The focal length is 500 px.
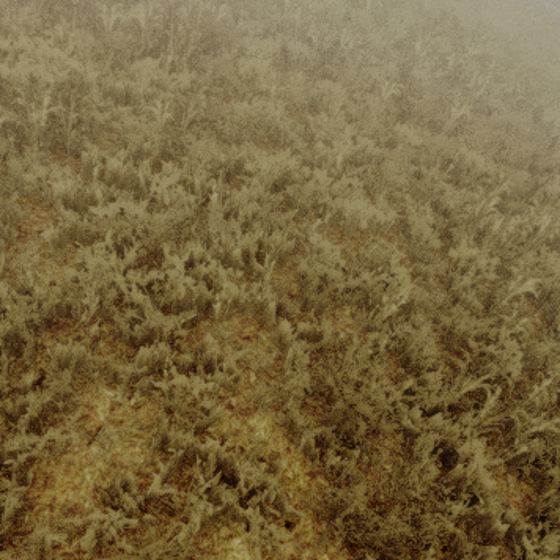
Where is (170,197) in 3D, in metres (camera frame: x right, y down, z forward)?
(-1.06, -0.82, 5.01)

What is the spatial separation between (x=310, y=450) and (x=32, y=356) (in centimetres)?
216

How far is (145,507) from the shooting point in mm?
3513

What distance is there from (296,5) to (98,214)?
20.8 ft

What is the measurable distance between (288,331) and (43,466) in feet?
6.60

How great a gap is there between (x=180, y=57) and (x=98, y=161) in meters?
2.53

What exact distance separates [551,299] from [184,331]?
14.8 feet

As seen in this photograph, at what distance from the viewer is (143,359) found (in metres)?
3.94

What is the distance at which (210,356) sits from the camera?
13.7 feet

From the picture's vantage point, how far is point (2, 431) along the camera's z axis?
359 centimetres

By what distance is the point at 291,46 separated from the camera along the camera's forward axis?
25.3 ft

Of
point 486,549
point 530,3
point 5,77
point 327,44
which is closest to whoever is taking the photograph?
point 486,549

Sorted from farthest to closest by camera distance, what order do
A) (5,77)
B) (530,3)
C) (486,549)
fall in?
(530,3)
(5,77)
(486,549)

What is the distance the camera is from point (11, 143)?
5111mm

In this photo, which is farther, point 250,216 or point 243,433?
point 250,216

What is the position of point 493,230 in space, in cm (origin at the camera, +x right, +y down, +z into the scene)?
(262, -61, 593)

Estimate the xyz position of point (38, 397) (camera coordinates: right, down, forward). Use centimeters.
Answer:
(-158, 76, 354)

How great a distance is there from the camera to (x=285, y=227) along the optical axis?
515cm

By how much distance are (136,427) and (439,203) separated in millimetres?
4845

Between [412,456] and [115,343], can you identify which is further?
[115,343]

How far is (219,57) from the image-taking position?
23.0ft

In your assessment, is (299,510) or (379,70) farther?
(379,70)

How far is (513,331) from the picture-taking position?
4.59 m
